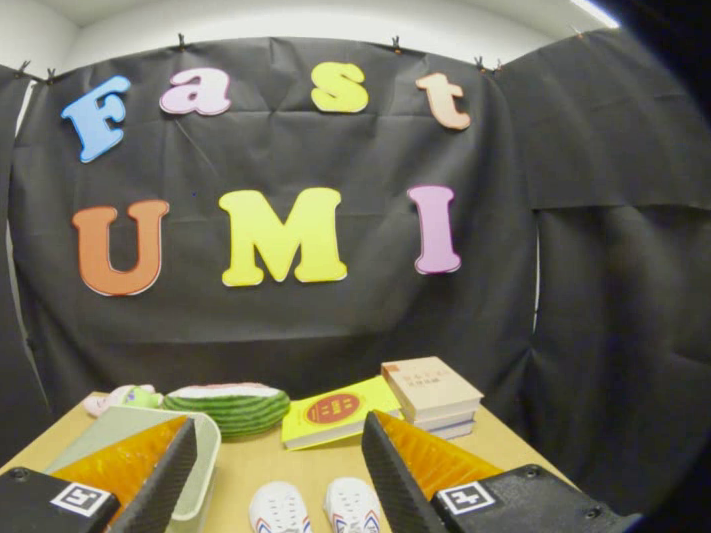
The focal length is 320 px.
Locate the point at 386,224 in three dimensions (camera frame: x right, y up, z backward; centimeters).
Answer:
(9.6, 14.3, -95.9)

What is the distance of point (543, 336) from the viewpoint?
3.315ft

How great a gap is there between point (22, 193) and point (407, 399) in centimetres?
138.6

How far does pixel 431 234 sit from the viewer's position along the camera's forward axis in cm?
98.4

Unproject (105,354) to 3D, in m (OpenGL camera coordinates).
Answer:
(-0.768, -0.313, -0.747)

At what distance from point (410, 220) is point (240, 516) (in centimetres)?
95.2

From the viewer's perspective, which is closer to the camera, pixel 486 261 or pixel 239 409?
pixel 239 409

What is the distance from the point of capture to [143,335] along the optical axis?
30.90 inches

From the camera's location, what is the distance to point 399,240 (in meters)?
0.961

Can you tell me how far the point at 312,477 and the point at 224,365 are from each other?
48.4 cm

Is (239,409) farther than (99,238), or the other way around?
(99,238)

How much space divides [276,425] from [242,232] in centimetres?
61.0

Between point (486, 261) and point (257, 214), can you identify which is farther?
point (486, 261)

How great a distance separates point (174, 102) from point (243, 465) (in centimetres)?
118.9

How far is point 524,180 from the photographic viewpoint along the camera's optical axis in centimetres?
105.2

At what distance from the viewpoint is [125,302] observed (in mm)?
775

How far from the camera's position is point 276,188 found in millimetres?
891

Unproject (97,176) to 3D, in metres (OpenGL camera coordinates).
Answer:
(-0.780, 0.357, -0.735)

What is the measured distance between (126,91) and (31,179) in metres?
0.495

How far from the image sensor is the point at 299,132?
901 millimetres

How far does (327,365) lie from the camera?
0.917 meters
